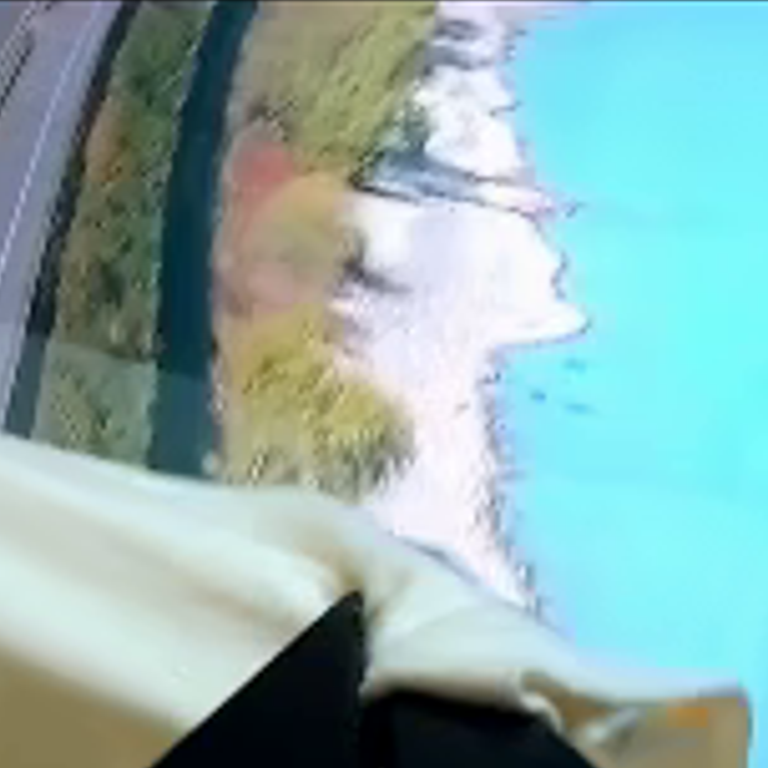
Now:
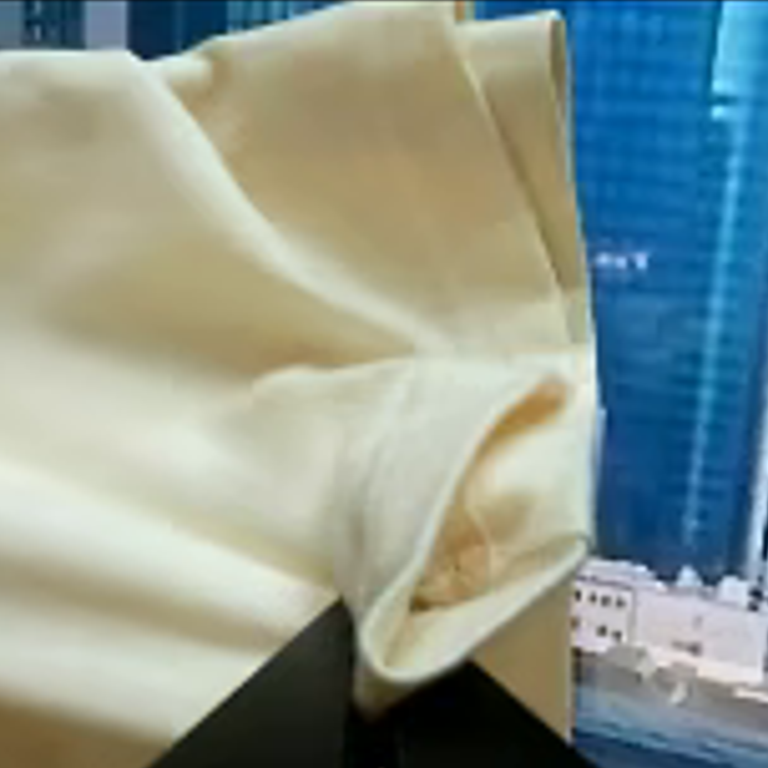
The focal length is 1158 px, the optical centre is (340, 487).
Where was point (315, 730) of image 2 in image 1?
on the gripper
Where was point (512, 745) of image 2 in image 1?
on the gripper
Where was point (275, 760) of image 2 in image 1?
on the gripper
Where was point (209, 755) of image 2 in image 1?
on the gripper
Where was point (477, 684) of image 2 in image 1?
on the gripper
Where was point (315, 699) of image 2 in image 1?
on the gripper
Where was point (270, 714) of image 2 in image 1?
on the gripper
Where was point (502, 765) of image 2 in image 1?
on the gripper
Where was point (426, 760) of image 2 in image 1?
on the gripper
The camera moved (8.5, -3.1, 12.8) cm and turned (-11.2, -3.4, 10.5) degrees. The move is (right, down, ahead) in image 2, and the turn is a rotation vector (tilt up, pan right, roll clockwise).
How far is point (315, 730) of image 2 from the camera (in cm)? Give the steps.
In image 1: it moves with the camera, so can't triangulate
Estimated depth ≈ 12.3 cm
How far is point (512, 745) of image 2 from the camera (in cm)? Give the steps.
In image 1: it moves with the camera, so can't triangulate
Estimated depth ≈ 11.1 cm
